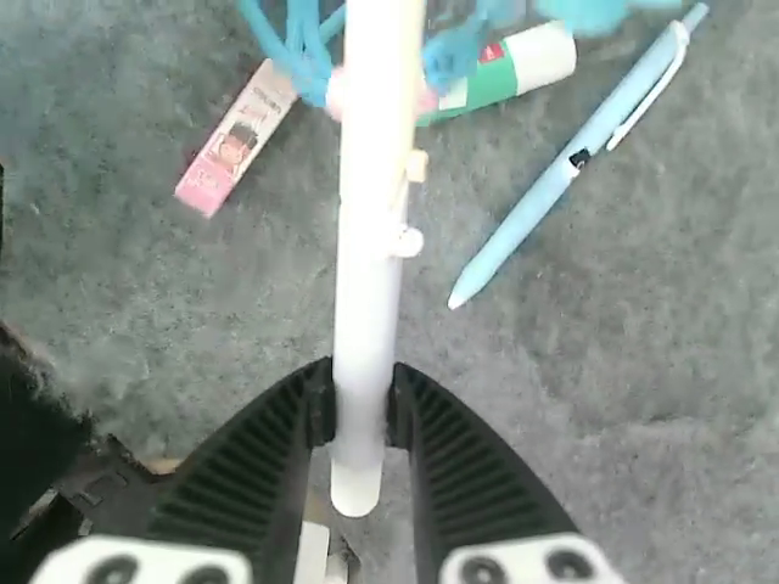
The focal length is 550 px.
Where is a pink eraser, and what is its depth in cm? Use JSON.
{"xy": [250, 122], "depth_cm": 19.7}
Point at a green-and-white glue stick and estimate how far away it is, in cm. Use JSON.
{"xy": [533, 57], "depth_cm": 19.5}
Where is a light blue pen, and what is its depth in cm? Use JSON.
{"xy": [650, 76], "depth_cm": 20.7}
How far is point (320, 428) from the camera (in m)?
0.117
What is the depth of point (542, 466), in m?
0.264
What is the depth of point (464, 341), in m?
0.243
